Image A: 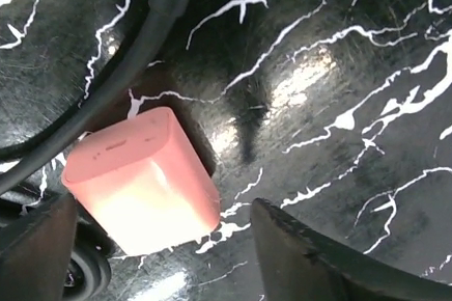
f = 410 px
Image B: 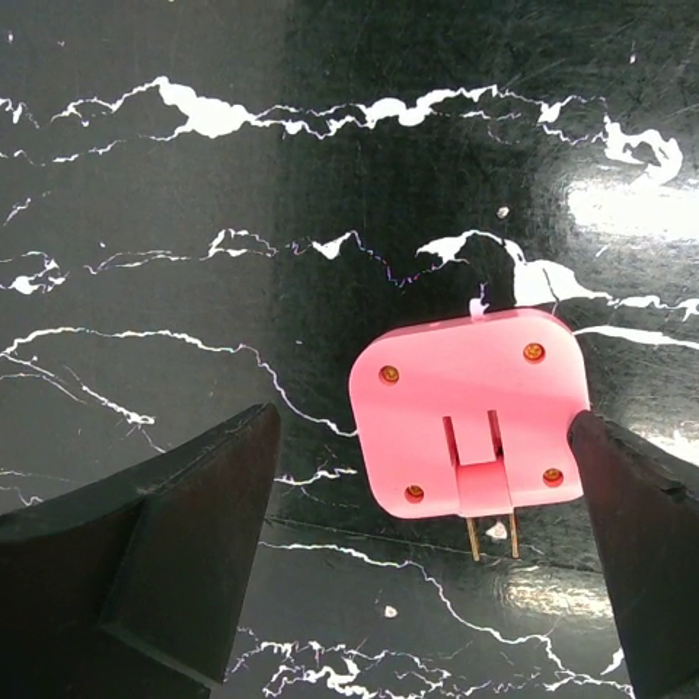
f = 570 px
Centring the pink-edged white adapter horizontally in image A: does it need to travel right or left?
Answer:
right
